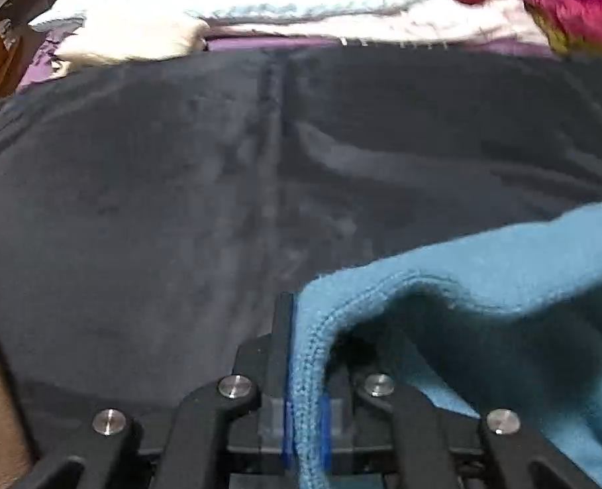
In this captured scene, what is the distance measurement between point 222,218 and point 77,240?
0.114 meters

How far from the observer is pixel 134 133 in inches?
12.86

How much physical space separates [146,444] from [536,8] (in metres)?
1.102

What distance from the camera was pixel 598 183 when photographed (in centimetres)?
27.5

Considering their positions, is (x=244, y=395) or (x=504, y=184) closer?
(x=244, y=395)

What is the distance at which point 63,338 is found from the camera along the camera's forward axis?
234 mm

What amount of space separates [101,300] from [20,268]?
0.088 m

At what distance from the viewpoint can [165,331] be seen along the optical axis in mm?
236

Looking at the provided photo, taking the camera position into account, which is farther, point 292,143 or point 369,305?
point 292,143

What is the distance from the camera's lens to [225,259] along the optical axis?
0.854 ft

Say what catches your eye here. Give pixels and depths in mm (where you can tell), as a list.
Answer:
- teal knit sweater (562, 346)
- dark grey blanket (243, 174): 296 mm

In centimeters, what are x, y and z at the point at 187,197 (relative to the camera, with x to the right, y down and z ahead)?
(-8.3, -3.3, 28.8)

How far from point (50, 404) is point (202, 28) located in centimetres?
64.3

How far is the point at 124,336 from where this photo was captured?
0.234 meters

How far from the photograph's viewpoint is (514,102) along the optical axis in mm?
328

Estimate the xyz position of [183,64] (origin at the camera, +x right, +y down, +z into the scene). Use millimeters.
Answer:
(-121, -181, 373)

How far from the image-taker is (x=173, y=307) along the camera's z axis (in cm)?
24.4

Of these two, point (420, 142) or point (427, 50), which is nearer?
point (420, 142)
